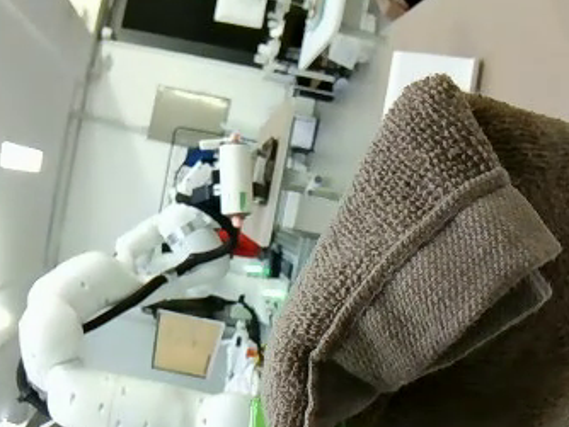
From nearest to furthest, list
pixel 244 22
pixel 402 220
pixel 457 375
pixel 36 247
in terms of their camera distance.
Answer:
pixel 402 220 → pixel 457 375 → pixel 36 247 → pixel 244 22

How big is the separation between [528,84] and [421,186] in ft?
1.908

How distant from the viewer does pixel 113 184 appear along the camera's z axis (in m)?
5.302

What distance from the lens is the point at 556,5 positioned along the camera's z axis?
1.914 ft

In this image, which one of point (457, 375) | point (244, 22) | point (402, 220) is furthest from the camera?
point (244, 22)

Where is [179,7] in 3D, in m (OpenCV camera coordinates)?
(-0.960, -1.914, 5.521)

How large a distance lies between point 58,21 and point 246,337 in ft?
9.796

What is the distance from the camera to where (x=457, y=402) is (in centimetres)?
13.1

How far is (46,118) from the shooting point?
180.54 inches

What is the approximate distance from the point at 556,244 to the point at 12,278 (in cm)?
469.8

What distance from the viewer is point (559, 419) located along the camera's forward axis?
133mm

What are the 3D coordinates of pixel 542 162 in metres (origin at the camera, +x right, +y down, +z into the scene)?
(0.052, -0.011, 0.118)

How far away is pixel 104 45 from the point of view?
535.4cm

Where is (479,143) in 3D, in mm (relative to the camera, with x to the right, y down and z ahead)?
(34, -12, 105)

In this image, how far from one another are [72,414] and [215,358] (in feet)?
8.355

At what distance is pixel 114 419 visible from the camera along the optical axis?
899mm

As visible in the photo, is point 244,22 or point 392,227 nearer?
point 392,227

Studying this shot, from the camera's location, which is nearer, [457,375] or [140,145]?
[457,375]

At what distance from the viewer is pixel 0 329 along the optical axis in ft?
13.594

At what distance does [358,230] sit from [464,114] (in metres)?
0.028

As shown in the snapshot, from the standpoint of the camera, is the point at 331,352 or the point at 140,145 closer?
the point at 331,352

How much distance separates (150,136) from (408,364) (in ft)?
17.869

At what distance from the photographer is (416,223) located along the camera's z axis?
106mm
